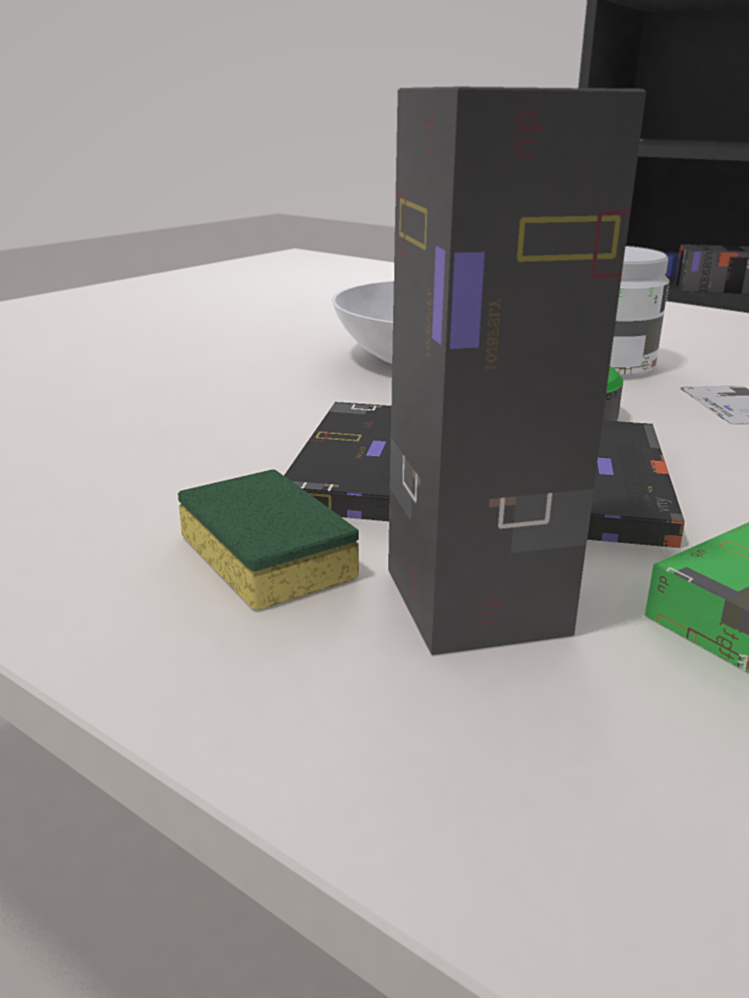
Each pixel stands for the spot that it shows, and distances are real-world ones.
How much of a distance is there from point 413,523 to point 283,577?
0.218 feet

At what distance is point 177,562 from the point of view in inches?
16.64

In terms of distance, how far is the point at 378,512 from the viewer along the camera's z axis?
464mm

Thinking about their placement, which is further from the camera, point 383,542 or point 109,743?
point 383,542

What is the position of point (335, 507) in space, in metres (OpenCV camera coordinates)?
(-0.021, 0.005, 0.468)

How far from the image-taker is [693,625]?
1.186 ft

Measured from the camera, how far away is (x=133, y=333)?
32.48 inches

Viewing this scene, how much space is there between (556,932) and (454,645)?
132 mm

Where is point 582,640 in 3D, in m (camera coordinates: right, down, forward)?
(0.089, 0.061, 0.365)

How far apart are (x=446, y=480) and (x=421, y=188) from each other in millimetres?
106

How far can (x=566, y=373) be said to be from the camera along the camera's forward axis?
314 millimetres

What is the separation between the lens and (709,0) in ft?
4.752

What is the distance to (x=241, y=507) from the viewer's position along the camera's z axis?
1.376ft

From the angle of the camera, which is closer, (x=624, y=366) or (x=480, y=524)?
(x=480, y=524)

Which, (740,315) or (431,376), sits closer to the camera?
(431,376)

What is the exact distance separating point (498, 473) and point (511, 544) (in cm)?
3.3

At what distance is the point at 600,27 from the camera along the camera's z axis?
146.9 centimetres

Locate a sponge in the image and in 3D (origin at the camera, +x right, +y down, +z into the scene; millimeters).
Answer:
[268, 537], at (-48, 18, 391)

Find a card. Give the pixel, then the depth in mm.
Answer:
(724, 401), 656 mm
